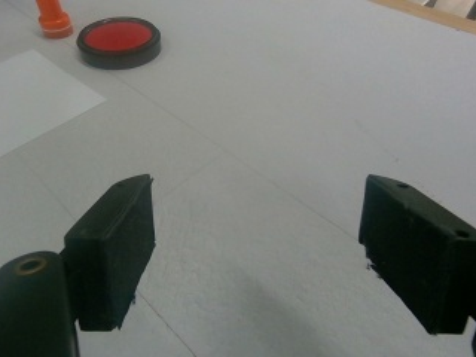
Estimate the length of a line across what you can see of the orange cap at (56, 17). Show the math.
Actual size ≈ 2.4 cm
Edge pixels: (39, 20), (67, 16)
Size in pixels = √((67 − 39)² + (20 − 16)²) = 28 px
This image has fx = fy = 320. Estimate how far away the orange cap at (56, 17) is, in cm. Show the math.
Distance from the camera = focal length × actual size ÷ size in pixels = 320 × 2.4 ÷ 28 = 27.4 cm
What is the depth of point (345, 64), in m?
0.276
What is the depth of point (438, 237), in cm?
6.9
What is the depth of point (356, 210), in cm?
17.6
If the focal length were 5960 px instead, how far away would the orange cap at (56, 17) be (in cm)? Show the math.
Distance from the camera = focal length × actual size ÷ size in pixels = 5960 × 2.4 ÷ 28 = 510.9 cm
